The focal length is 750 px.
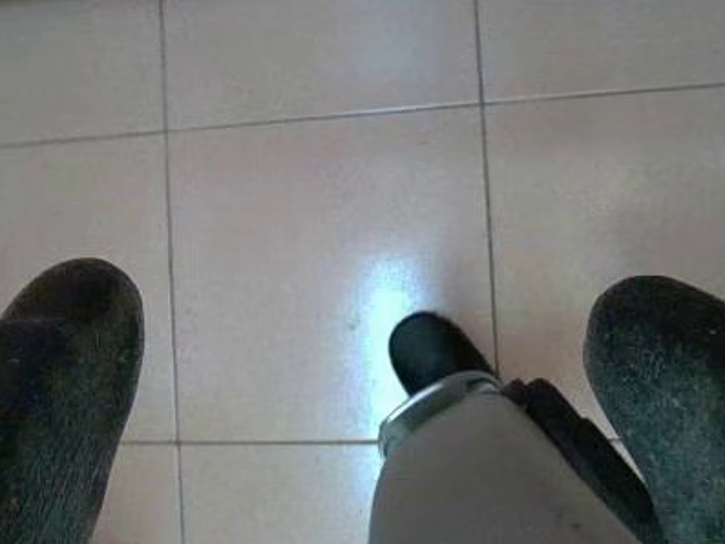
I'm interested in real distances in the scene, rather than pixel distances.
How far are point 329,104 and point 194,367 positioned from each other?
277mm

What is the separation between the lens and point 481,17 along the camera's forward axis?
64.3cm

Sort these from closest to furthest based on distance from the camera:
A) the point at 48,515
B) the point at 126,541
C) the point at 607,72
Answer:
the point at 48,515 < the point at 607,72 < the point at 126,541

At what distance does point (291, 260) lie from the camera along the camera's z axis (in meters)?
0.67

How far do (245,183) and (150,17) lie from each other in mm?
184

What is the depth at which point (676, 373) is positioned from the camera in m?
0.09

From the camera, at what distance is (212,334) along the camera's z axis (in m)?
0.68

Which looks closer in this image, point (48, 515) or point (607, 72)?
point (48, 515)

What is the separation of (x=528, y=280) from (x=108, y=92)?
1.408 ft

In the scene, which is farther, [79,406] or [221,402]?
[221,402]

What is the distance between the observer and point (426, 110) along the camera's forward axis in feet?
2.13

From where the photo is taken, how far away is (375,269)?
0.66 m

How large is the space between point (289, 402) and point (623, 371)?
0.60m

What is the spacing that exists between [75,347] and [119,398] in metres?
0.02

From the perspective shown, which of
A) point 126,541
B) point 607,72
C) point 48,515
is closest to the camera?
point 48,515

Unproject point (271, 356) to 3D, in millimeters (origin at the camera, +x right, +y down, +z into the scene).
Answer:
(-86, 78, 677)

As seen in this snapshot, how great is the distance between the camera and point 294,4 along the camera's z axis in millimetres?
662

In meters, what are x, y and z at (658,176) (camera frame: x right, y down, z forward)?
(0.248, -0.081, 0.628)

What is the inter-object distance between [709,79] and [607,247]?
163 millimetres

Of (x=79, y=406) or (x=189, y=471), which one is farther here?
(x=189, y=471)

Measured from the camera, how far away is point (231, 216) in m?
0.68

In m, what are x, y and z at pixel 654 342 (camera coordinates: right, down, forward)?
(0.035, 0.008, 0.090)

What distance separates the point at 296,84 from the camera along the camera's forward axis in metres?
0.67
